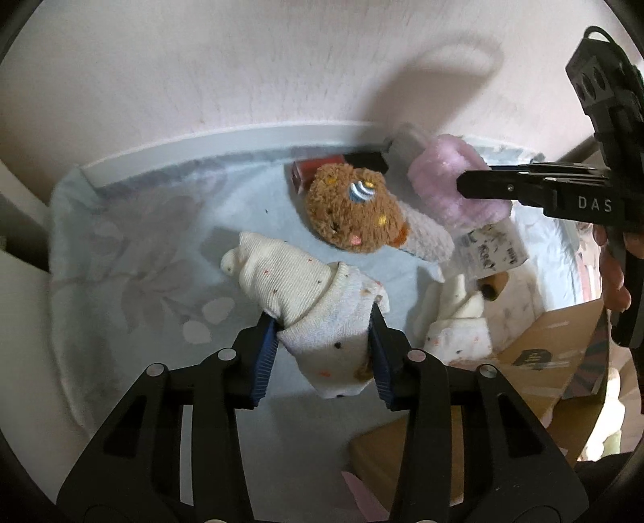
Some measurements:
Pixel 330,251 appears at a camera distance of 16.4cm.
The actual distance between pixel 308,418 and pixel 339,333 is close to 8.6cm.
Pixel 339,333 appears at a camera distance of 9.6cm.
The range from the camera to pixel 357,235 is 16.5cm.
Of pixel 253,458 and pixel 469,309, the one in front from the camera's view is pixel 253,458.
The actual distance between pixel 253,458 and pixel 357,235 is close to 17.5cm.
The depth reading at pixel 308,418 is 13.5cm.
